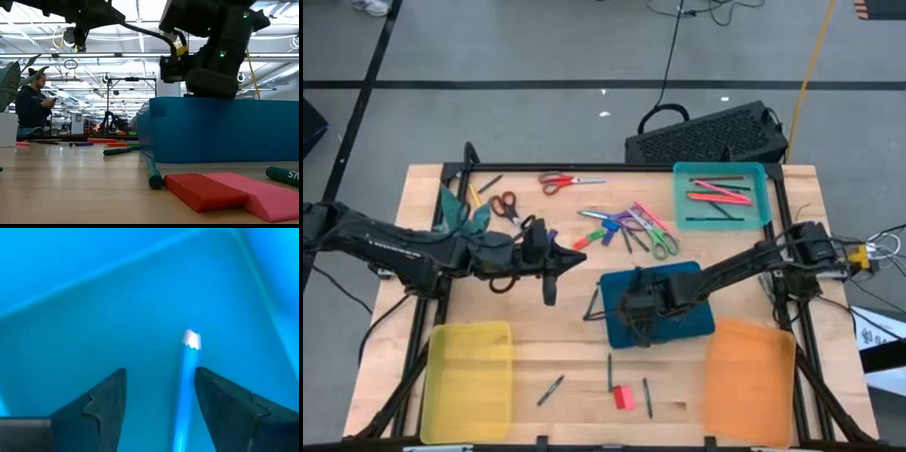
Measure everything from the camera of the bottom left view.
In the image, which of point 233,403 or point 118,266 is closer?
point 233,403

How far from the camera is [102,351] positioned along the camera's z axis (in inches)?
4.44

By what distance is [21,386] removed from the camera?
109mm

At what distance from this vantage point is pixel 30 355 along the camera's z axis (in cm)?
10.9

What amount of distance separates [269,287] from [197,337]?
0.170 ft

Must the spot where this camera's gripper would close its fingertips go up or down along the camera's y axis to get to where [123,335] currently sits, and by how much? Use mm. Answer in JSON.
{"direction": "up", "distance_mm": 21}

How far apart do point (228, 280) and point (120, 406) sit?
0.09 meters

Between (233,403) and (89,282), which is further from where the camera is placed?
(89,282)

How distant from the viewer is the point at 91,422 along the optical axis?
5.4cm

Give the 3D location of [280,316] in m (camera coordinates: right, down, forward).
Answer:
(0.077, -0.014, 0.121)

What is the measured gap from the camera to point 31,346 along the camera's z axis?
10.9cm

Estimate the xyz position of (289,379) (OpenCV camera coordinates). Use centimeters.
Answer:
(8.3, 2.3, 12.2)

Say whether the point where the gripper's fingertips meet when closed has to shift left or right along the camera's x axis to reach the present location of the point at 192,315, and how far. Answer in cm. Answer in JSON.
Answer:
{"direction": "right", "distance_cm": 1.9}

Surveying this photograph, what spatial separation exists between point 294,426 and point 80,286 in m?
0.11

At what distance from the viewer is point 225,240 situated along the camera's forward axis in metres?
0.12

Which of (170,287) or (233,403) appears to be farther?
(170,287)

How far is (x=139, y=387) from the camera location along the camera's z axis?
115 mm

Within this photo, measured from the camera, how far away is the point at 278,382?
0.398 ft

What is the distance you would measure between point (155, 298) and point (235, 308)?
47 millimetres

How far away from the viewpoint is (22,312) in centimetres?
10.9

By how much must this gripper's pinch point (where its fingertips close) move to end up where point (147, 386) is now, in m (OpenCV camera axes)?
(-0.007, 0.008, 0.005)

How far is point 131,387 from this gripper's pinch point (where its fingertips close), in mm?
19

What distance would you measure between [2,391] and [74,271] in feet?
0.25

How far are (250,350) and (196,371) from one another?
3.8 cm

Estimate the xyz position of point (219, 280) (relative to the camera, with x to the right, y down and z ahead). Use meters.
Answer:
(0.040, -0.034, 0.118)
